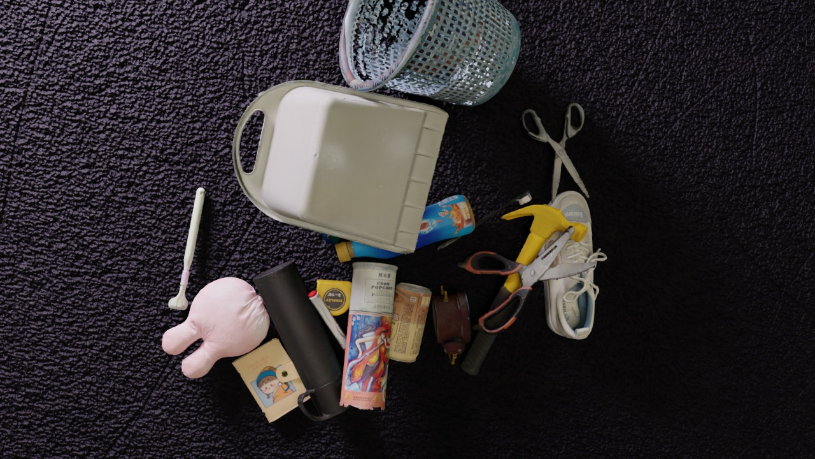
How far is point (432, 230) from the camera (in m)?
0.883
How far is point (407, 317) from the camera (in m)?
0.899
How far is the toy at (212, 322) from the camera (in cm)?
89.1
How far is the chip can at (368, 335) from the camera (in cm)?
89.0
